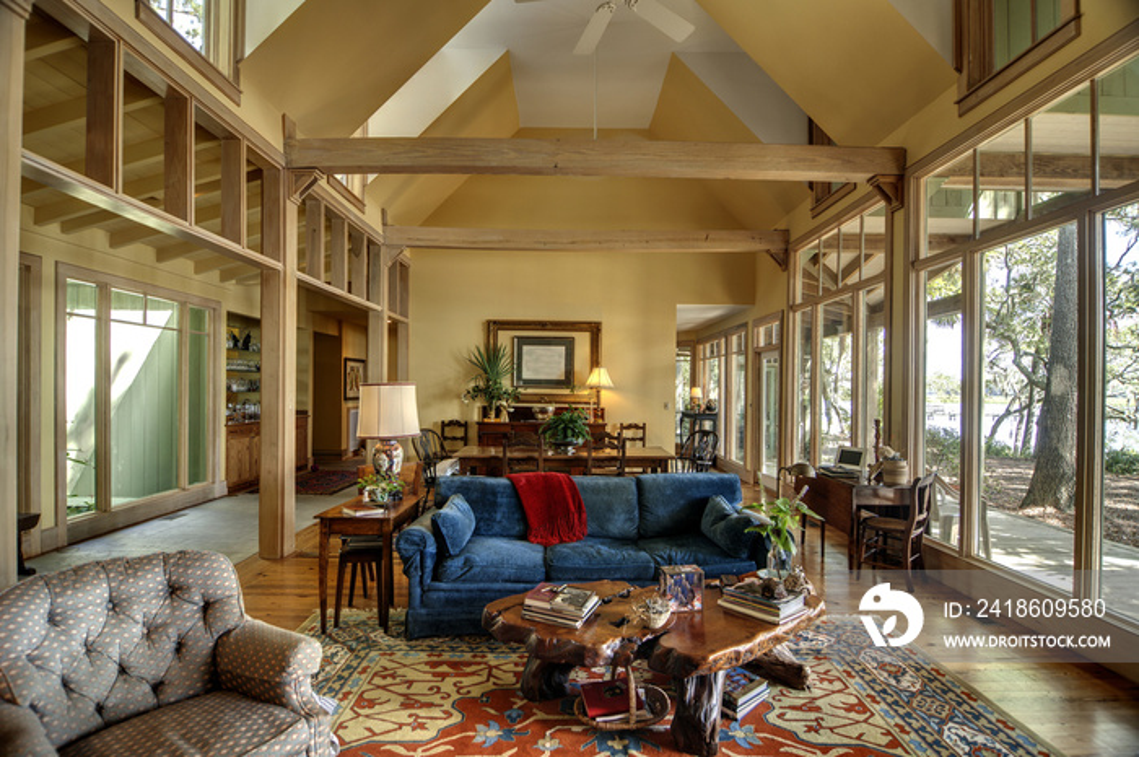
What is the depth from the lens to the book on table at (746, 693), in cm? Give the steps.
Edges: (740, 667), (740, 720)
Physical span across the view ≈ 24.1 cm
Span in pixels = 720 - 667 = 53 px
Focal length ≈ 580 px
Distance = focal length × physical span / span in pixels = 580 × 24.1 / 53 = 263.7 cm
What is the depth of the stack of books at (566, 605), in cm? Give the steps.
Edges: (524, 598), (594, 611)
Physical span across the view ≈ 31.3 cm
Span in pixels = √((594 - 524)² + (611 - 598)²) = 71 px
Distance = focal length × physical span / span in pixels = 580 × 31.3 / 71 = 255.7 cm
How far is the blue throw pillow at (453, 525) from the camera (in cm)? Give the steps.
Edges: (438, 543), (472, 509)
Physical span across the view ≈ 28.3 cm
Span in pixels = √((472 - 438)² + (543 - 509)²) = 48 px
Distance = focal length × physical span / span in pixels = 580 × 28.3 / 48 = 342.0 cm
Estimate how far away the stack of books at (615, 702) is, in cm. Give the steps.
Edges: (581, 699), (646, 700)
Physical span across the view ≈ 28.9 cm
Span in pixels = √((646 - 581)² + (700 - 699)²) = 65 px
Distance = focal length × physical span / span in pixels = 580 × 28.9 / 65 = 257.9 cm
